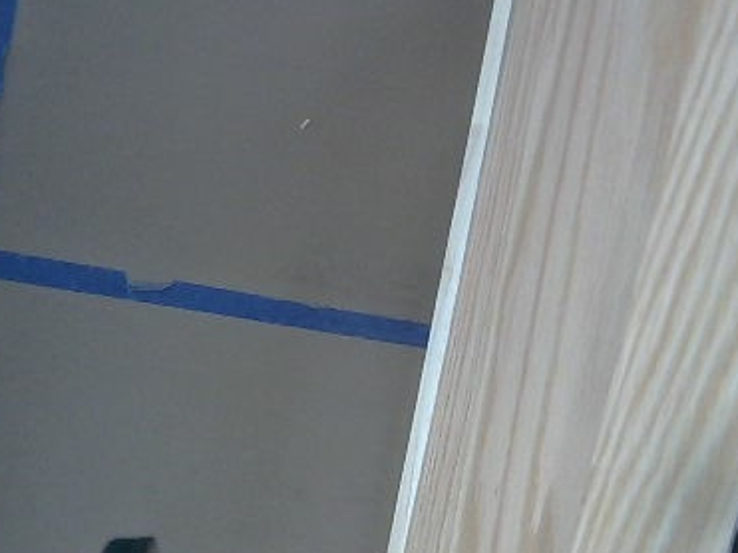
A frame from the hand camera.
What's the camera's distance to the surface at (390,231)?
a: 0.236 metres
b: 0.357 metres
b
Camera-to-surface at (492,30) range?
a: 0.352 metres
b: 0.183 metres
a
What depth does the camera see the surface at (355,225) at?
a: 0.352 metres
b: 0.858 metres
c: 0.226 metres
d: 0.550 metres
a
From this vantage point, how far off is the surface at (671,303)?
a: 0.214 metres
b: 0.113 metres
a
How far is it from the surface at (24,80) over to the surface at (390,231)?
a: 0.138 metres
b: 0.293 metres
a
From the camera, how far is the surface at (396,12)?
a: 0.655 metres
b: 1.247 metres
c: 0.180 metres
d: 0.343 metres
d
